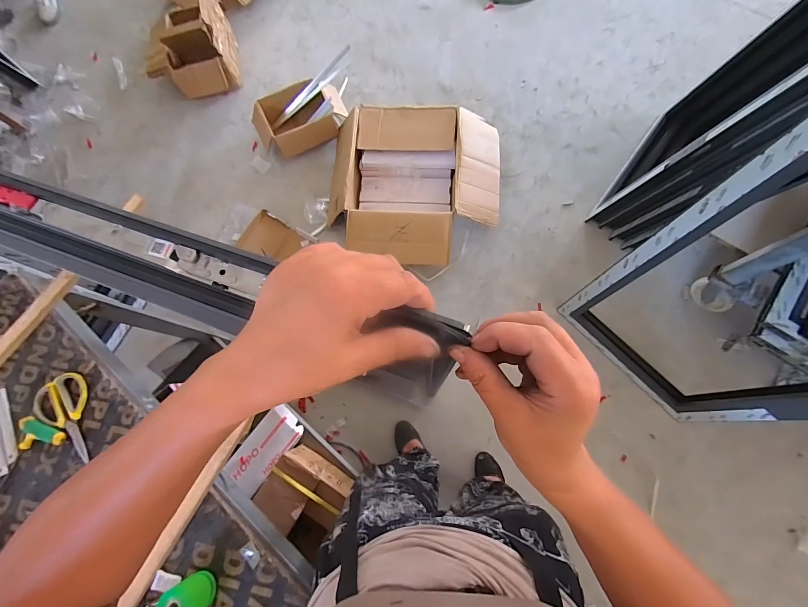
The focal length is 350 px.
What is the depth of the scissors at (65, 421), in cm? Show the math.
Opposite edges: (81, 374), (83, 462)
Real size across the line of sight: about 15.4 cm
Apparent size = sqrt((83 - 81)^2 + (462 - 374)^2) = 88 px
Depth = focal length * real size / apparent size = 350 * 15.4 / 88 = 61.2 cm
